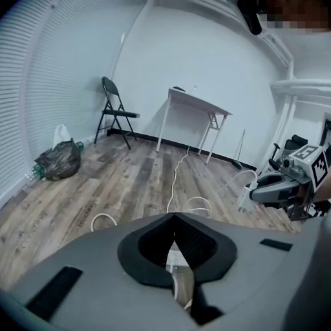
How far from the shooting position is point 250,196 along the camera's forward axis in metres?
0.149

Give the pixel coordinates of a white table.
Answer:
[195,107]

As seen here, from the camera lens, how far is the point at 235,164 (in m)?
1.787

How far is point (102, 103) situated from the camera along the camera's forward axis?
1.082 meters

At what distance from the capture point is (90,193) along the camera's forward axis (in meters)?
0.491

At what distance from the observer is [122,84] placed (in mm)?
1246

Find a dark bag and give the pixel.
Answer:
(59, 160)

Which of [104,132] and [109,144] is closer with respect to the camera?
[109,144]

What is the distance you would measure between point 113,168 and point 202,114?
161.3 centimetres

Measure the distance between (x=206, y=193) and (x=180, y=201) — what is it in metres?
0.289

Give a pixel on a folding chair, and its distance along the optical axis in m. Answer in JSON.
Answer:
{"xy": [116, 113], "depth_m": 0.983}

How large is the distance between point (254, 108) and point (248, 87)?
0.463 metres

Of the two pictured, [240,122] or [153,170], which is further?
[240,122]

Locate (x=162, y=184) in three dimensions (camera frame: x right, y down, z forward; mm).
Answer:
(-23, 145, 734)

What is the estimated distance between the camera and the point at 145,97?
1.377 m

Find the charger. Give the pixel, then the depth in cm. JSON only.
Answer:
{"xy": [246, 198], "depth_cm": 15.7}

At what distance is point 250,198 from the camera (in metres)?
0.150

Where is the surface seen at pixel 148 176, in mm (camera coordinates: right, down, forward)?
(-133, 91, 781)

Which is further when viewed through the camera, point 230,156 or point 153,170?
point 230,156

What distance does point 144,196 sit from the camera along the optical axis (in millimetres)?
590

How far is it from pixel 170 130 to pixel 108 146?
1036 millimetres
